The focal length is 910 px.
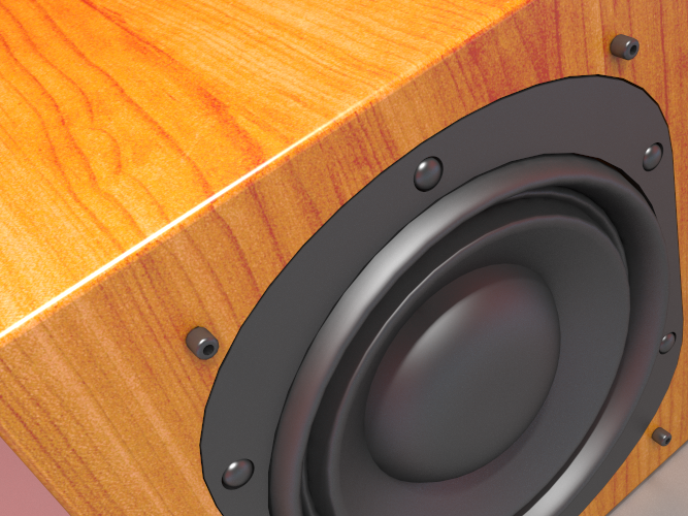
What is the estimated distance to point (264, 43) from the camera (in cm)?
38

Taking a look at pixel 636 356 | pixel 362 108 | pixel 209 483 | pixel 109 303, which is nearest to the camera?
pixel 109 303

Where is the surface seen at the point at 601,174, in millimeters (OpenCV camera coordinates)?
(115, -37, 406)

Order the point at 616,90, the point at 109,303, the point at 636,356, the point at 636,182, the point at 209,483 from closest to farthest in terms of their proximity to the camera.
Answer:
the point at 109,303, the point at 209,483, the point at 616,90, the point at 636,182, the point at 636,356

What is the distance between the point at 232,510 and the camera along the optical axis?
37 centimetres

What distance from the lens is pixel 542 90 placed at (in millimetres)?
372

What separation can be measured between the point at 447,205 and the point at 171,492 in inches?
6.1

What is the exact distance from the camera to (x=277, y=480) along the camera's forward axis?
0.38 meters

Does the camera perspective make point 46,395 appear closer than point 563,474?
Yes

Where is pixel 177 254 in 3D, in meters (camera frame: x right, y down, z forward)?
(-0.06, 0.00, 0.31)

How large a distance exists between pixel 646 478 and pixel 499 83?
34cm

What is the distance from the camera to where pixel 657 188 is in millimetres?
449

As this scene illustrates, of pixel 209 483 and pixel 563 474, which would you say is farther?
pixel 563 474

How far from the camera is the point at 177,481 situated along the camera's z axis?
0.35 metres

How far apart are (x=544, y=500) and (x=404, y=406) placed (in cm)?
15

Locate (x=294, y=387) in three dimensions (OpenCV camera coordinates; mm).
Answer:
(-20, 52, 364)

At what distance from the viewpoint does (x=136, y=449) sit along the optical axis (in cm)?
33

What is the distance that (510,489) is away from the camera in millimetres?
497

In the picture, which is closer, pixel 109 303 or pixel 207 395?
pixel 109 303

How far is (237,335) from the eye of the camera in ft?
1.10

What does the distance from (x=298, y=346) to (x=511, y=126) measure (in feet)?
0.41

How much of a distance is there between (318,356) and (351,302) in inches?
1.0

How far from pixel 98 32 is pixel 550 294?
253 mm
